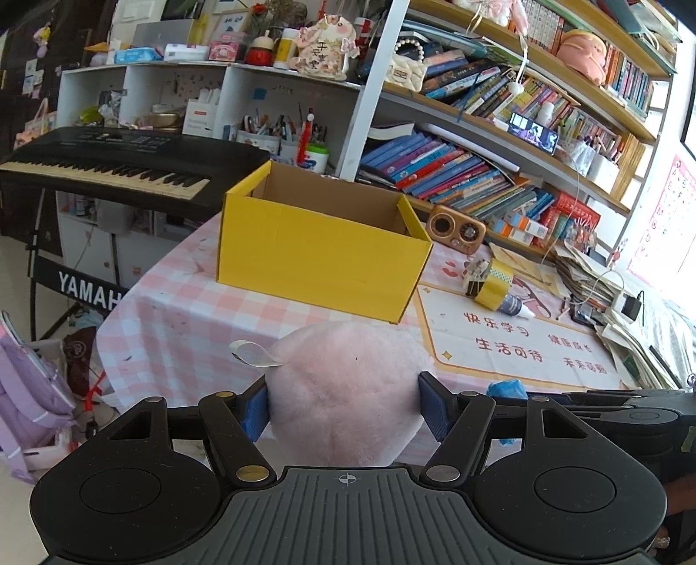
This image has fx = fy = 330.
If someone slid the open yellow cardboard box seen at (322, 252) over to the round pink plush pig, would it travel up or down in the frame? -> down
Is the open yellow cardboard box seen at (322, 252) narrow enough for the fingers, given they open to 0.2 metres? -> Nope.
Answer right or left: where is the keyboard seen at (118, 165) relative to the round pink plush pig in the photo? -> left
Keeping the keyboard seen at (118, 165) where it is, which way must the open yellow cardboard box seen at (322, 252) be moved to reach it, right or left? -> left
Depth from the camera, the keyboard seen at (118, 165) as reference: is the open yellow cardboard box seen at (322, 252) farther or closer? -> closer
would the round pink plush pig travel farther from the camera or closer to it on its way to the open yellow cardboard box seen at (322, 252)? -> farther
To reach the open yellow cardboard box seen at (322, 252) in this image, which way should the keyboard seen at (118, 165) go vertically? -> down
